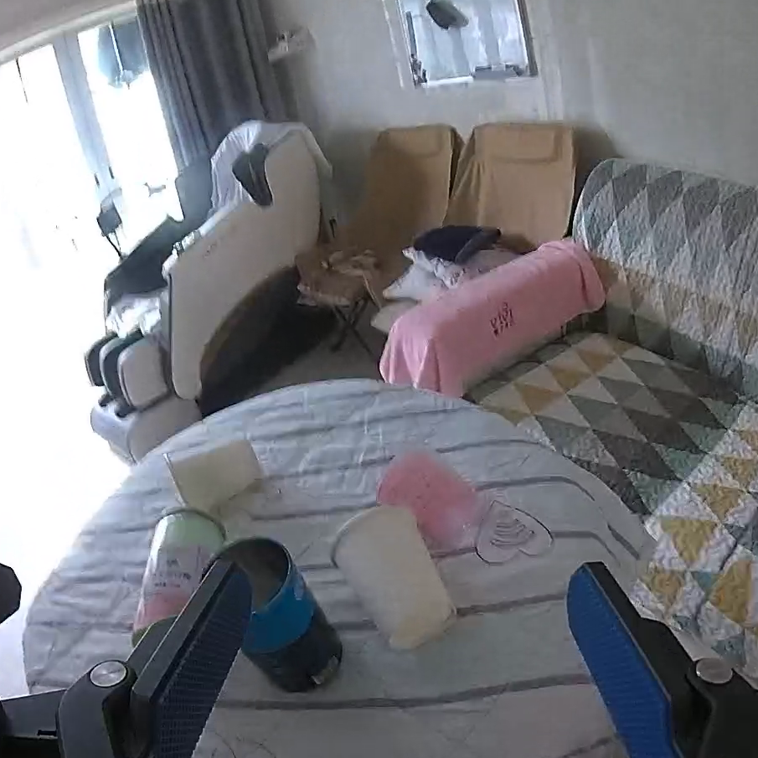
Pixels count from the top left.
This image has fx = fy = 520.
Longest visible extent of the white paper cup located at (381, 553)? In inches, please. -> about 4.1 inches
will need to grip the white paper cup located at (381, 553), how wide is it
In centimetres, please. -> about 5.8 centimetres
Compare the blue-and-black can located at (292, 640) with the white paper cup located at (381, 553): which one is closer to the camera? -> the blue-and-black can
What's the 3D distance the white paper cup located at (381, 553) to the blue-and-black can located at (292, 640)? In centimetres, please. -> about 9.0 centimetres
